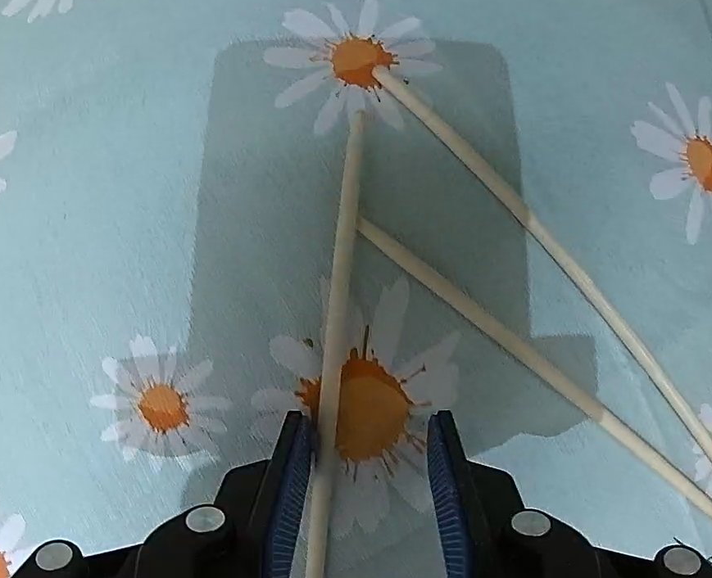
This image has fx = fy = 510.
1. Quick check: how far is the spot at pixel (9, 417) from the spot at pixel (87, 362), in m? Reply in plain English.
The estimated distance from the spot at pixel (87, 362) to the spot at pixel (9, 417) is 0.033 m.
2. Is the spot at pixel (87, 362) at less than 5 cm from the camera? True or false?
False.
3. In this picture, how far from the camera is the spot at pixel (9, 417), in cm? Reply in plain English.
From where the picture was taken, the spot at pixel (9, 417) is about 12.0 cm away.
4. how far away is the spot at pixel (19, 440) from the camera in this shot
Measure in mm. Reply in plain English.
Along the camera's viewing axis, the spot at pixel (19, 440) is 119 mm out.
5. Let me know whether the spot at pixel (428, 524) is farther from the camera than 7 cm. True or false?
True.
